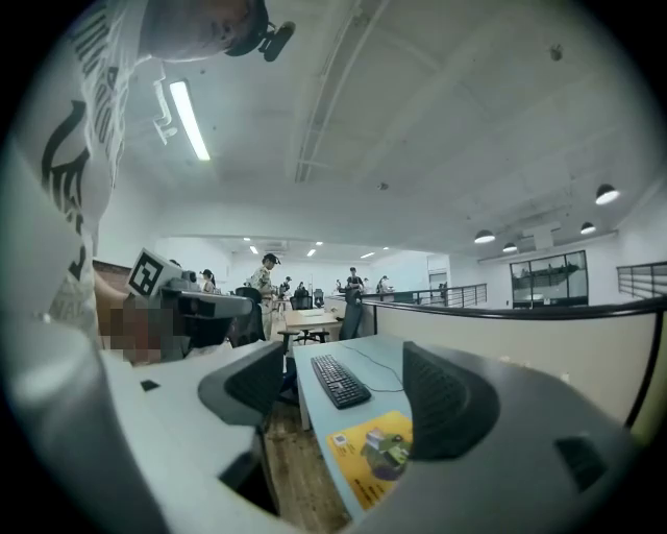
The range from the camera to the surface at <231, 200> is 2.65 m.
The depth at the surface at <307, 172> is 2.83 m.
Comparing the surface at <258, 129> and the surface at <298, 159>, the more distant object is the surface at <298, 159>.
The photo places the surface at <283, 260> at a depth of 5.56 m.
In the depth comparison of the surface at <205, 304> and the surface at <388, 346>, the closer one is the surface at <205, 304>.
